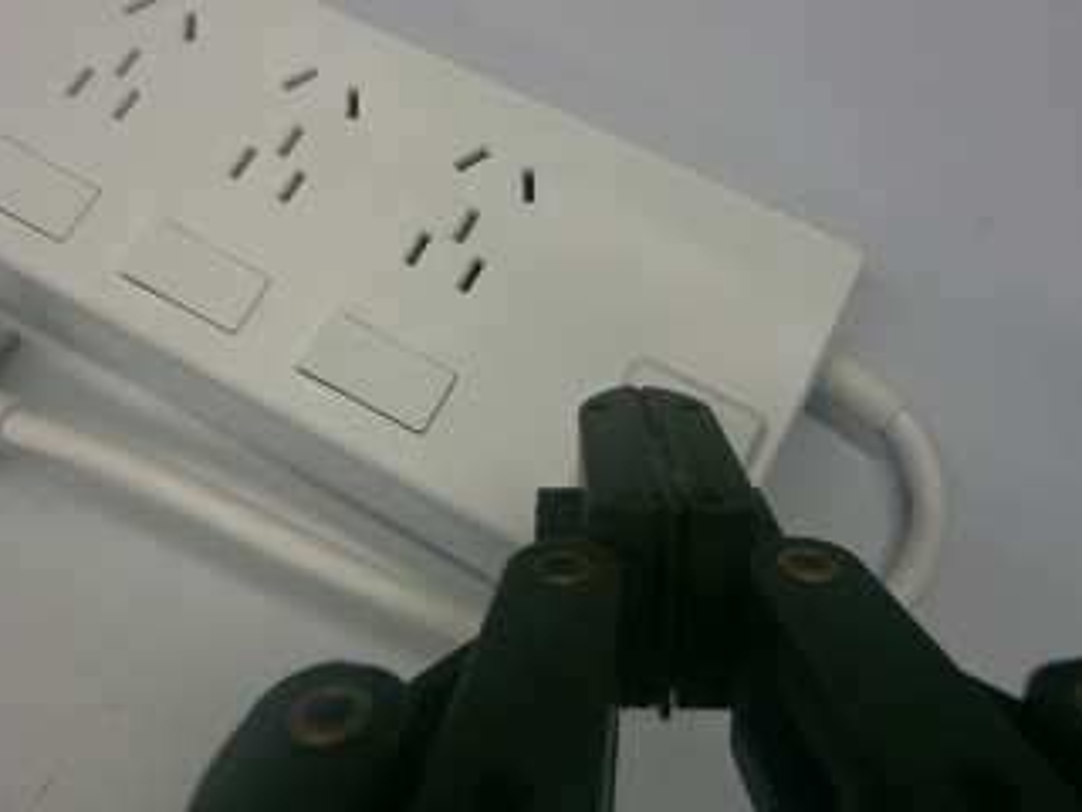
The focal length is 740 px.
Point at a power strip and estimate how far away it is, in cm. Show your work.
Location: (407, 255)
Opposite edges: (262, 404), (422, 53)
Span in the image = sqrt((422 - 262)^2 + (404 - 53)^2) = 386 px
Physical span ≈ 8.4 cm
Distance = focal length * physical span / span in the image = 740 * 8.4 / 386 = 16.1 cm
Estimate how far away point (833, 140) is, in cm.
18.2
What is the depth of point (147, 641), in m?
0.155
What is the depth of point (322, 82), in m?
0.161
